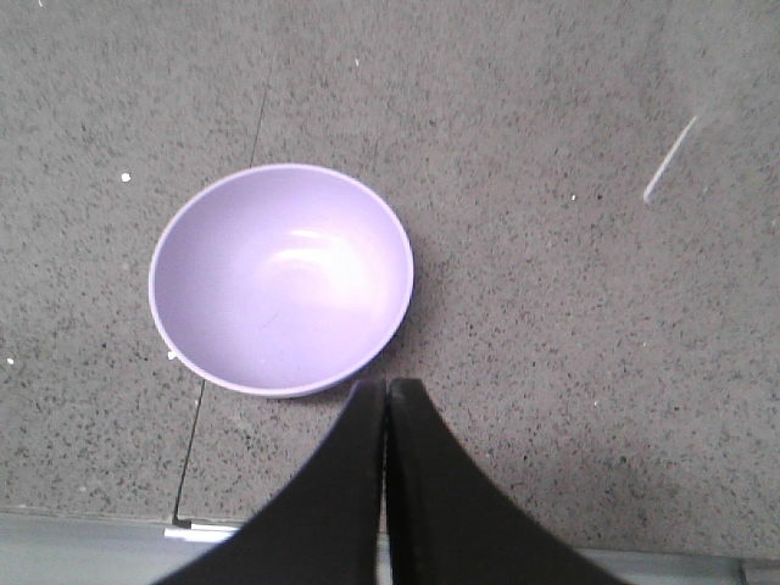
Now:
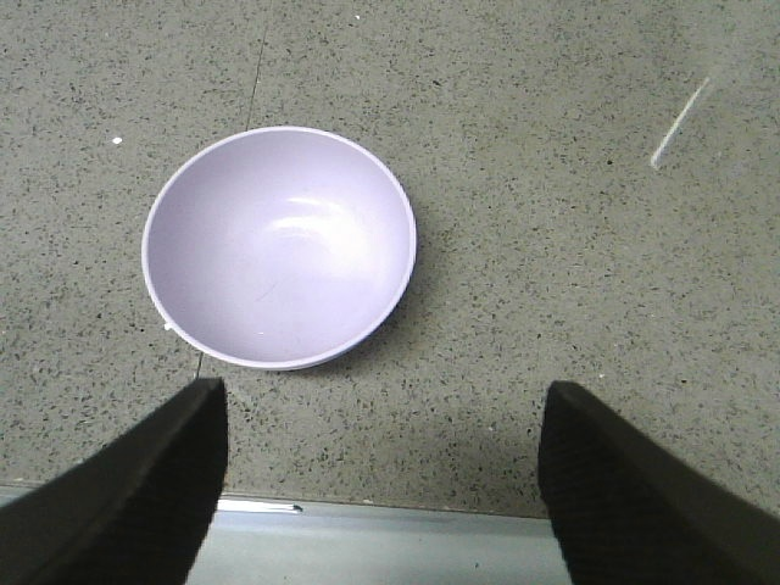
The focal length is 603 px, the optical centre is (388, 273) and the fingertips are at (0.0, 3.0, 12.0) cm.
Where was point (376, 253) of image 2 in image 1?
[375, 284]
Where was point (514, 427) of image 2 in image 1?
[511, 453]
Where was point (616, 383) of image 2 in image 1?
[610, 410]
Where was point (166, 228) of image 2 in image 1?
[171, 260]
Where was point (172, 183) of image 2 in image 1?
[178, 218]
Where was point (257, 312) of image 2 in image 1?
[259, 341]
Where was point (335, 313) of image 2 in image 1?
[335, 342]
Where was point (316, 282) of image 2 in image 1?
[316, 311]
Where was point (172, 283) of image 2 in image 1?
[176, 313]
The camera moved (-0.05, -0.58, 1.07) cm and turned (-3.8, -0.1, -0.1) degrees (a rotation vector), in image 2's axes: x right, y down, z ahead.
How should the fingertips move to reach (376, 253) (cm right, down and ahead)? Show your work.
Match in image 1: (375, 284)
Lens distortion: small
Without the rotation = (375, 284) rotated by (3.8, 0.1, 0.1) degrees = (376, 244)
Disparity in y = 244 − 253 = -9 px, too small to triangulate
Depth by eye ≈ 32.8 cm
Right of the camera = (x − centre x) × depth ÷ focal length = (376 − 388) × 32.8 ÷ 603 = -0.7 cm
Down from the camera = (y − centre y) × depth ÷ focal length = (253 − 273) × 32.8 ÷ 603 = -1.1 cm
Offset = (right, down, depth) − fingertips = (-0.7, -1.1, 32.8) − (0.0, 3.0, 12.0) = (-0.7, -4.1, 20.8) cm
If I closed now, would that point be between the fingertips? no
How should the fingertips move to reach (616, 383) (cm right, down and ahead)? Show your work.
Match in image 1: (610, 410)
Lens distortion: small
Without the rotation = (610, 410) rotated by (3.8, 0.1, 0.1) degrees = (608, 369)
Disparity in y = 369 − 383 = -14 px
Pixels from centre = 369 − 273 = 96 px
Depth = (focal length × move down − pixels from centre × move ahead) ÷ disparity = (603 × (-0.58) − 96 × 1.07) ÷ (-14) = (-349.74 − 102.72) ÷ (-14) = -452.46 ÷ (-14) = 32.3 cm
Right of the camera ≈ 12.1 cm
Down from the camera ≈ 5.8 cm
Offset = (right, down, depth) − fingertips = (12.1, 5.8, 32.3) − (0.0, 3.0, 12.0) = (12.1, 2.8, 20.3) cm
If I closed now, would that point be between the fingertips? no
